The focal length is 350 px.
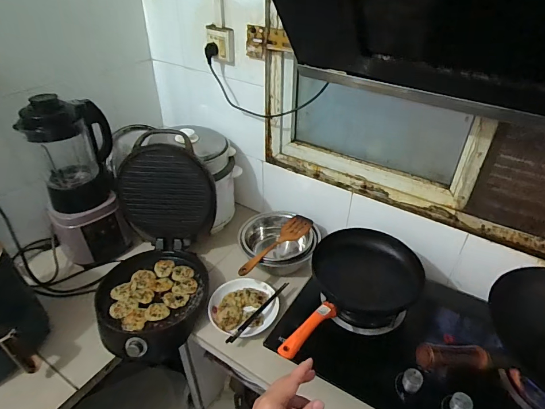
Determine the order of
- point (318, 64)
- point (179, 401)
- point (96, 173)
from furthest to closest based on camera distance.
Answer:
point (179, 401), point (96, 173), point (318, 64)

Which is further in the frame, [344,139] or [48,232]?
[48,232]

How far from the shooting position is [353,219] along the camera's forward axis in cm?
115.2

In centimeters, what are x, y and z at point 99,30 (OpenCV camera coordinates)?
(-58.7, -59.2, 123.6)

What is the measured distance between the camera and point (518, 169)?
81.4 centimetres

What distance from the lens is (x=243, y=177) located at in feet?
4.183

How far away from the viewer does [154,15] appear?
3.983 ft

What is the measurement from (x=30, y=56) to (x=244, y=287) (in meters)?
0.915

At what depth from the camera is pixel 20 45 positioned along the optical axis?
1.031m

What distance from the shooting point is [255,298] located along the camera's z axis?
100.1 centimetres

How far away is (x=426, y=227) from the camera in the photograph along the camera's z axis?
3.460 feet

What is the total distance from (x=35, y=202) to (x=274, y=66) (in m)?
0.826

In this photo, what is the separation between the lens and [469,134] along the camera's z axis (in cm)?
84.0

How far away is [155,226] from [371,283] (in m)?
0.707

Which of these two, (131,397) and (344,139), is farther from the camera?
(131,397)

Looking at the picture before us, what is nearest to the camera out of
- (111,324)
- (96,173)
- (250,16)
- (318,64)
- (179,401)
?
(318,64)

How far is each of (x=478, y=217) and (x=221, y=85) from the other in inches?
33.39

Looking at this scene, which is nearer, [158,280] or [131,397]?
[158,280]

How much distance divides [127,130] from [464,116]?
1.137 metres

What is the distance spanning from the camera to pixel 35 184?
1096 millimetres

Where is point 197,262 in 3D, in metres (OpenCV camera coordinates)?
(-0.226, 0.177, 1.088)

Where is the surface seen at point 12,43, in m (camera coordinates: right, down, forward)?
(-0.709, -0.440, 1.010)

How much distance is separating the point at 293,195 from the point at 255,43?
51.1 cm
